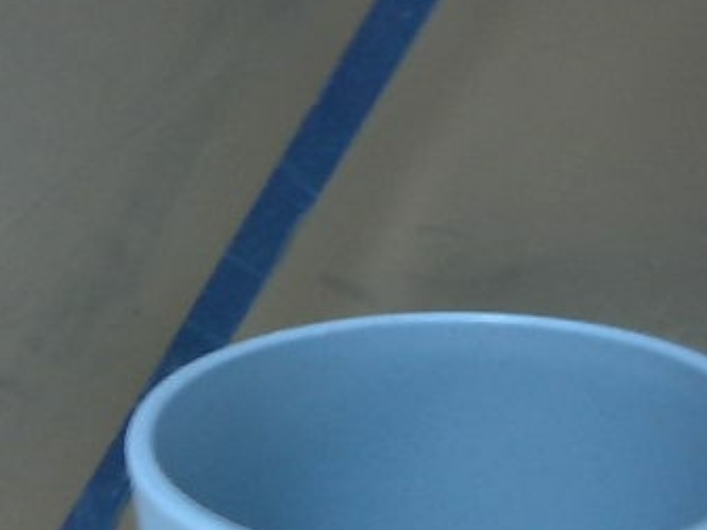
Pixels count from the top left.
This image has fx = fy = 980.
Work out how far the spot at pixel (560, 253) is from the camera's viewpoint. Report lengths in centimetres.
19.9 centimetres
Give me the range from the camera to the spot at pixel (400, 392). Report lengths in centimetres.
16.0 centimetres
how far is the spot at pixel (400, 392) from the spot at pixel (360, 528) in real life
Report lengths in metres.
0.023 metres
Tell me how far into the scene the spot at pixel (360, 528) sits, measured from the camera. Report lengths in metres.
0.160 metres
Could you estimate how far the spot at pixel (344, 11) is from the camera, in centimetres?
18.3 centimetres
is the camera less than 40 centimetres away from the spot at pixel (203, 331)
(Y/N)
Y
